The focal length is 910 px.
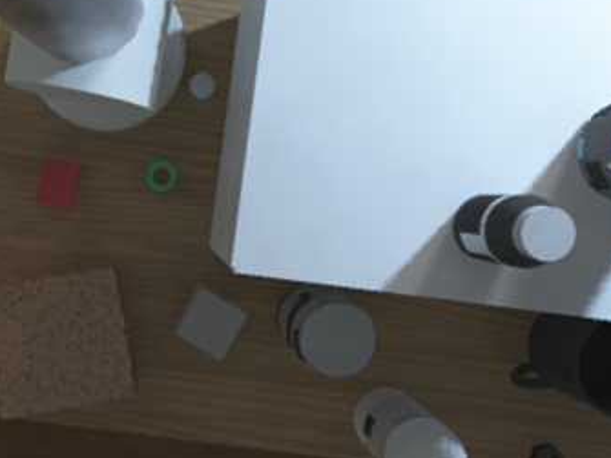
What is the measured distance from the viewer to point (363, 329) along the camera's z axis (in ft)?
2.362

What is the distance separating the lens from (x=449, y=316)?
870 millimetres

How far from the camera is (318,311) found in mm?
714

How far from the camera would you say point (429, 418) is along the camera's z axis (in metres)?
0.750

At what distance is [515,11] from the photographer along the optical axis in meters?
0.611

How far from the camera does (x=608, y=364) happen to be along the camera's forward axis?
35.13 inches

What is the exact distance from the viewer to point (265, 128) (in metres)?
0.588

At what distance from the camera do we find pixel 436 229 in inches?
23.96

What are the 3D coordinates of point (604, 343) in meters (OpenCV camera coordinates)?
(0.278, 0.108, 0.891)

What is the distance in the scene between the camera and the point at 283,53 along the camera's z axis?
23.14 inches
